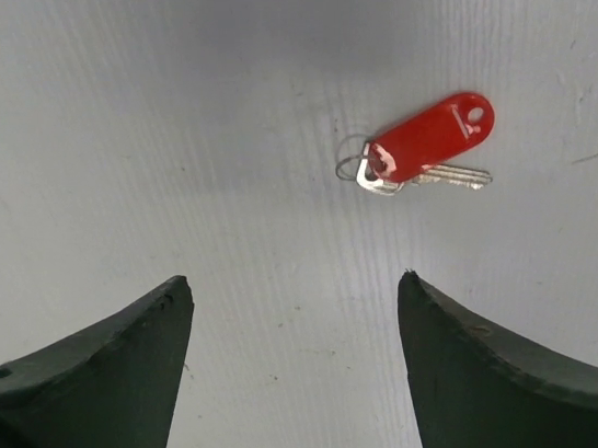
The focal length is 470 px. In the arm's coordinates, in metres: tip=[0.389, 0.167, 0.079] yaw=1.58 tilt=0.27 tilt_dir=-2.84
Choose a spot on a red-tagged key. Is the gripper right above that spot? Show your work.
Red-tagged key: at (429, 139)
Where the gripper would land: (305, 189)
Gap right in the picture: about 0.046 m
Gap up in the picture: about 0.025 m
Picture right, in the arm's axes = (cos(yaw), sin(yaw)) = (cos(1.58), sin(1.58)) = (-0.009, 1.000)
Picture up, in the arm's axes = (-sin(yaw), cos(yaw)) = (-1.000, -0.009)
Move = gap right * picture right + gap up * picture up = 0.046 * (-0.009, 1.000) + 0.025 * (-1.000, -0.009) = (-0.025, 0.046) m
New position = tip + move = (0.389, 0.167) + (-0.025, 0.046) = (0.364, 0.213) m
Distance to move = sqrt((-0.025)^2 + 0.046^2) = 0.052 m
Lined up (within 0.02 m)? 0.052 >= 0.02, so no
